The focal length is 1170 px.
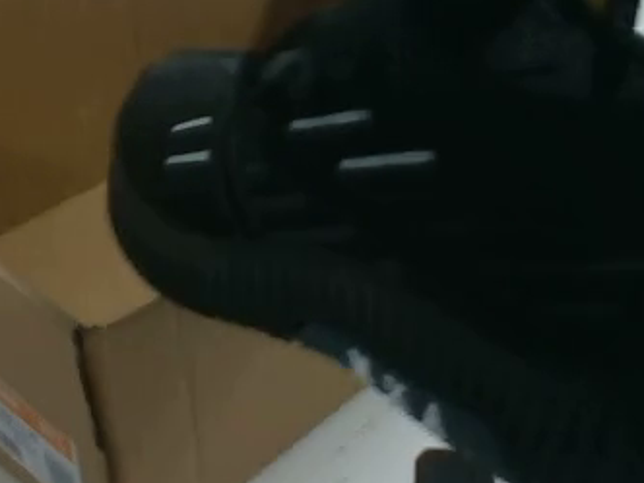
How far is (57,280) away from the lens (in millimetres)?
571

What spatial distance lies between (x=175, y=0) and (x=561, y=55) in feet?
1.235

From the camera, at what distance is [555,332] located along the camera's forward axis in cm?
26.4

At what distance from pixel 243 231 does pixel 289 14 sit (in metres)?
0.393

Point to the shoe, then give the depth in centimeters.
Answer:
(565, 239), 26.1 centimeters

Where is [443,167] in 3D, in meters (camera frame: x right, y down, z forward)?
(0.028, -0.017, 0.274)

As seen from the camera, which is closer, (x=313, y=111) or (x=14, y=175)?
(x=313, y=111)

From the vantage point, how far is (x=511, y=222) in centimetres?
26.7

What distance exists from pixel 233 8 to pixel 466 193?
40.0 cm

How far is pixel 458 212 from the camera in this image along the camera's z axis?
27.3 centimetres

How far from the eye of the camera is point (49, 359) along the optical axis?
0.392 meters

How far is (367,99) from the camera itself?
0.928 feet

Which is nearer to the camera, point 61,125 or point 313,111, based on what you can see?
point 313,111

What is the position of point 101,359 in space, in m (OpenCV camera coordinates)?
(-0.069, 0.037, 0.373)

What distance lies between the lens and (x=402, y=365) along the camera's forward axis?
0.284 meters

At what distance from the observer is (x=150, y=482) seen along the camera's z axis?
1.375 ft

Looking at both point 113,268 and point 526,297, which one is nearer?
point 526,297

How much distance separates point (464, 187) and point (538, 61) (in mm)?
33
